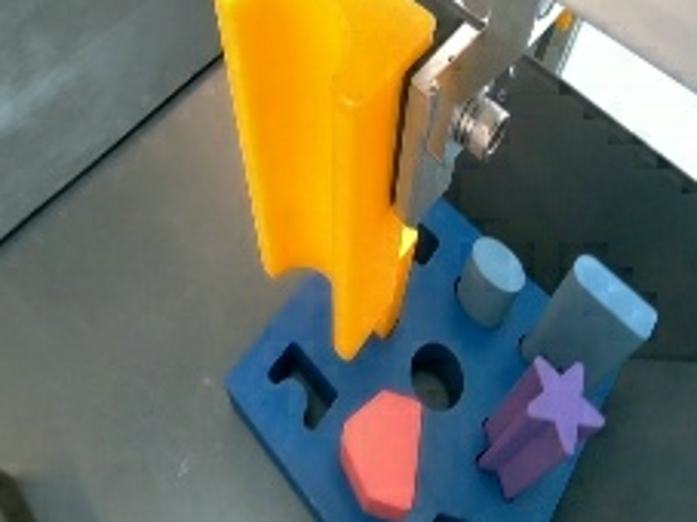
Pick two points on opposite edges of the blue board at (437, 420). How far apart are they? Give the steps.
Real span ≈ 18.8 cm
Opposite edges: (313, 514), (520, 359)
Apparent span = √((520 - 313)² + (514 - 359)²) = 259 px
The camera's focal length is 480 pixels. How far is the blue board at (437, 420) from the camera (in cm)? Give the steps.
Depth = focal length · real span / apparent span = 480 · 18.8 / 259 = 34.8 cm
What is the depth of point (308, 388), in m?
0.420
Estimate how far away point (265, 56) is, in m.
0.127
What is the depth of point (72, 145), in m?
0.510
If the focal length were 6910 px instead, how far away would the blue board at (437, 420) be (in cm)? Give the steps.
Depth = focal length · real span / apparent span = 6910 · 18.8 / 259 = 501.6 cm
